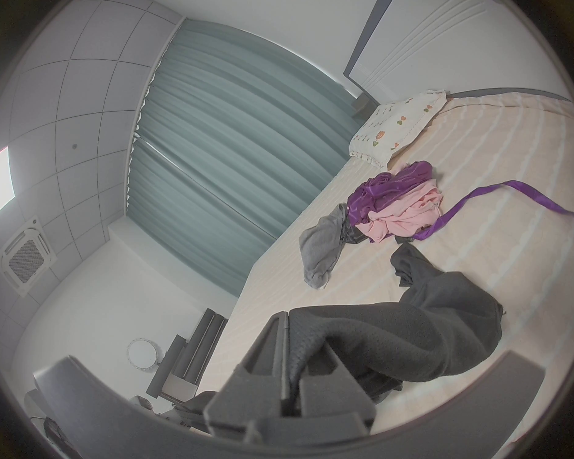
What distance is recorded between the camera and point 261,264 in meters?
1.453

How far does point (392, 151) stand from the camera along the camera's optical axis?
1.664 feet

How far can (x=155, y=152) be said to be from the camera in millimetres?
1588

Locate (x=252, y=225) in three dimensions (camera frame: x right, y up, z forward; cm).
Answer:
(-42.3, 5.5, 192.0)

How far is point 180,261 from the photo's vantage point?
2500 mm

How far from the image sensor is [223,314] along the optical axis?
95.61 inches

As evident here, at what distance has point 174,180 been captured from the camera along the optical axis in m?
1.758

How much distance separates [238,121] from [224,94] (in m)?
0.333

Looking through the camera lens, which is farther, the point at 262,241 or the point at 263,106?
the point at 262,241

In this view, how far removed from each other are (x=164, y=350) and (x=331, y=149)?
11.511 feet

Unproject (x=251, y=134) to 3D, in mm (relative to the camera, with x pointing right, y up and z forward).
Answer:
(-348, 935, 1411)

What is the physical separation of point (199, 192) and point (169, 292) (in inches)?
76.36

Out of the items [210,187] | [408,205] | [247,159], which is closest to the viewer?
[408,205]

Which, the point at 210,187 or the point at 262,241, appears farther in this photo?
the point at 262,241

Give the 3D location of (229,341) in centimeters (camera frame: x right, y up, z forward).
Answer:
(-37.2, -71.7, 85.4)

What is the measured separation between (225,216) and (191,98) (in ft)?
4.741

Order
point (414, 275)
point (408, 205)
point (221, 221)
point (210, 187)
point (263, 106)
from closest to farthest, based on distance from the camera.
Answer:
1. point (414, 275)
2. point (408, 205)
3. point (263, 106)
4. point (210, 187)
5. point (221, 221)

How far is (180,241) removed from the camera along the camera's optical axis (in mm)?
2286

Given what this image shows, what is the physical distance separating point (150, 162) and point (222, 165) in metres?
1.207

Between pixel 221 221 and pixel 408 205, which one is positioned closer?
pixel 408 205

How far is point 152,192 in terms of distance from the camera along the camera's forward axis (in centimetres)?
190.3

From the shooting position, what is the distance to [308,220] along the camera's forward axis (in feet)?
3.551

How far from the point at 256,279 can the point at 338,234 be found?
0.920 meters
